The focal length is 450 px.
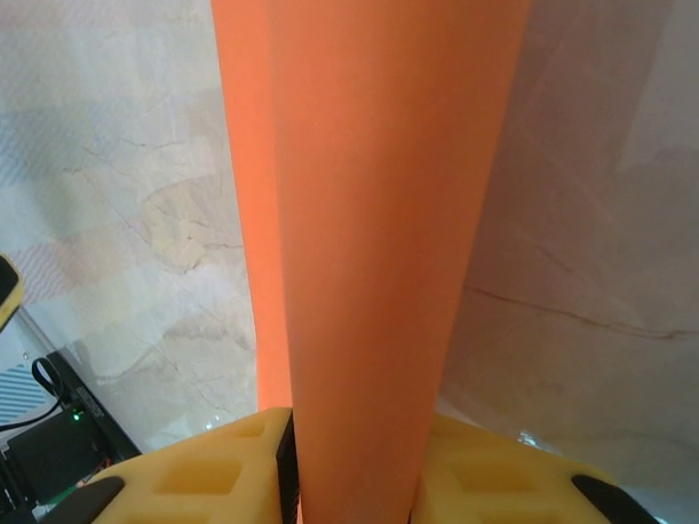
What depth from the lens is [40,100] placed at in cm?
20.8

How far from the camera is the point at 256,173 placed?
0.111 m

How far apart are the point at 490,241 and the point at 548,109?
23 millimetres

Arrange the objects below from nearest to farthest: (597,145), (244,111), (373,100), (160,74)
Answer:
(373,100) < (597,145) < (244,111) < (160,74)

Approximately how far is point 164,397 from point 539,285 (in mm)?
230

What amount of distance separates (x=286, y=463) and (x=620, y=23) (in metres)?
0.079

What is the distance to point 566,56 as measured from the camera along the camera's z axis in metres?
0.061

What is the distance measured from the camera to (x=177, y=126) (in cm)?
13.3

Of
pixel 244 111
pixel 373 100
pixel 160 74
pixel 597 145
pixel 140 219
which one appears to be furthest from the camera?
pixel 140 219

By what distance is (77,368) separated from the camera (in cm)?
41.2

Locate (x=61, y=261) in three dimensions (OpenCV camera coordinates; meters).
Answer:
(-0.195, 0.000, 0.296)

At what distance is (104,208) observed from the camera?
202 millimetres

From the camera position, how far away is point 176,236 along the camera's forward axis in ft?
0.530

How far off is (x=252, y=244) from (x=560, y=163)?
8.2 cm

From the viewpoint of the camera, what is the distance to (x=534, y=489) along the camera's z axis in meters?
0.062

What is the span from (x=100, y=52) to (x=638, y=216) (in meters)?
0.166

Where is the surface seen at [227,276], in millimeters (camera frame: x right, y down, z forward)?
(-40, 5, 146)

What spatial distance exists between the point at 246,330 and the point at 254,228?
46 millimetres

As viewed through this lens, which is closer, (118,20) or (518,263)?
(518,263)

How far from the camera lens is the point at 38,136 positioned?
9.10 inches

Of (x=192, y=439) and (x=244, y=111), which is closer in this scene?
(x=192, y=439)

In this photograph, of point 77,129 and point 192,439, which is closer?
point 192,439

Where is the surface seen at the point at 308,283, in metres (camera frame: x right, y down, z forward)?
(-0.005, 0.002, 0.051)
